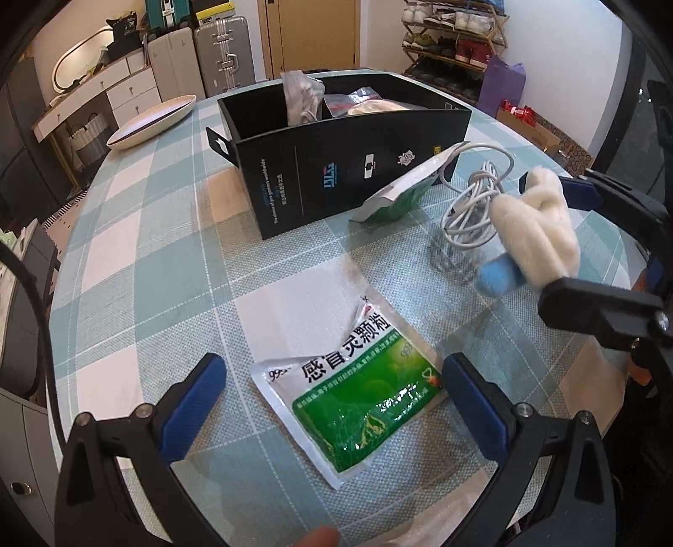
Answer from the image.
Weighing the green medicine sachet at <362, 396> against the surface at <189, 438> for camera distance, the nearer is the surface at <189, 438>.
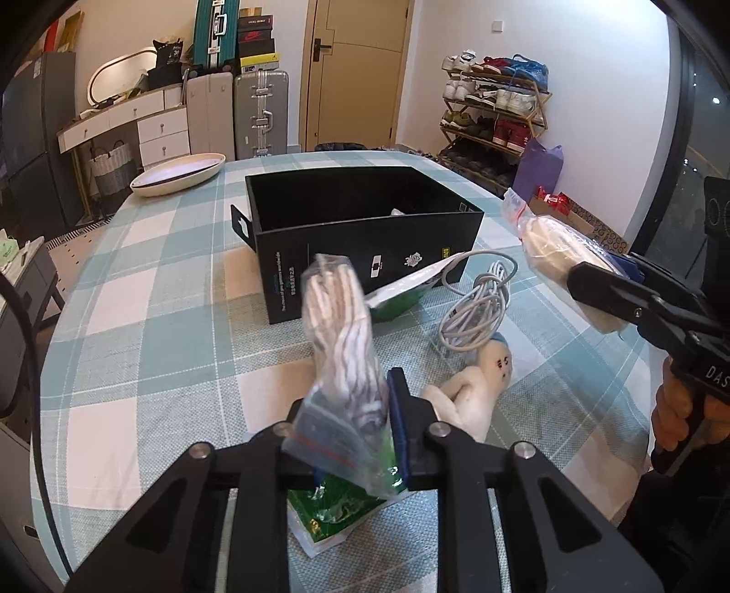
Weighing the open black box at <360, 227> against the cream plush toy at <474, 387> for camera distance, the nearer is the cream plush toy.
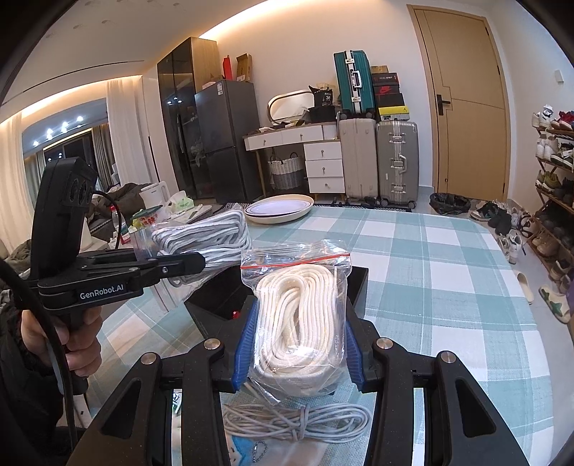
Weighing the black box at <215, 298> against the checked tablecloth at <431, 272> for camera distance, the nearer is the black box.
